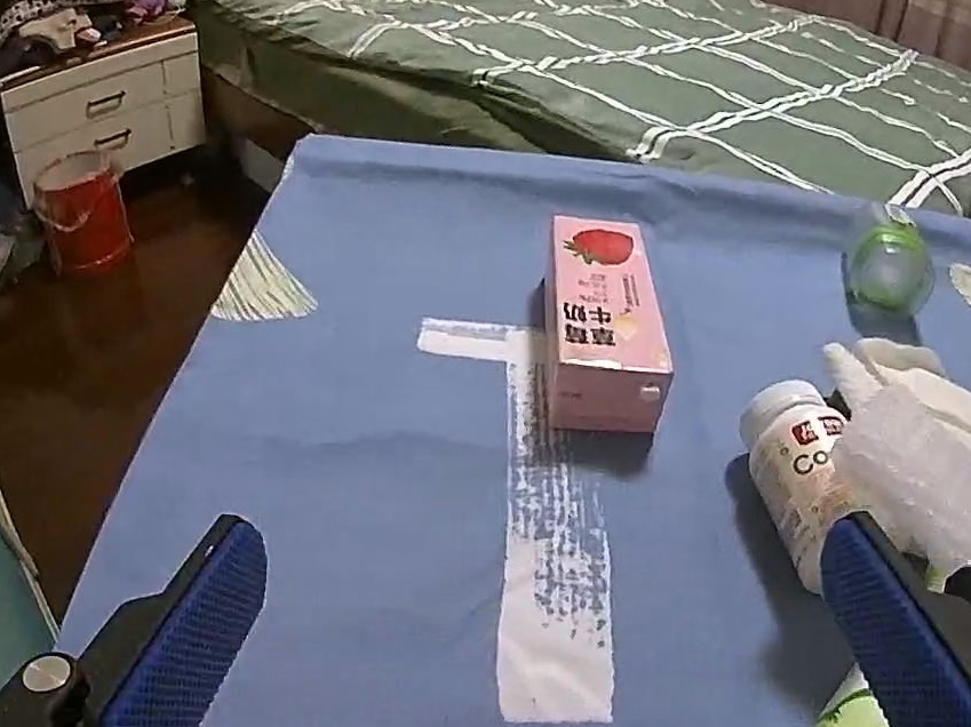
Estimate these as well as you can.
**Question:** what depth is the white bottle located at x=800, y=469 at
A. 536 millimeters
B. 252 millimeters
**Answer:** B

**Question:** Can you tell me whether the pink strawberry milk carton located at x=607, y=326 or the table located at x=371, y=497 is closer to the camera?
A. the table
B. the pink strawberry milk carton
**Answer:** A

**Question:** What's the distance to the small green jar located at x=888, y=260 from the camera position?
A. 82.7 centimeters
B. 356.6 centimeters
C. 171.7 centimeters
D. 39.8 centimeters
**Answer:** D

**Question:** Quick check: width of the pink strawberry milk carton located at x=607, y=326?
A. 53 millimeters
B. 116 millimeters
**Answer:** A

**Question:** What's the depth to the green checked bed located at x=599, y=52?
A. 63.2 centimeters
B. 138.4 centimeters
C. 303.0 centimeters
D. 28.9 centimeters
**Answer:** B

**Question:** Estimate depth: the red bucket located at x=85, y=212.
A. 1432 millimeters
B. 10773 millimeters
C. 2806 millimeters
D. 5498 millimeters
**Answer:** A

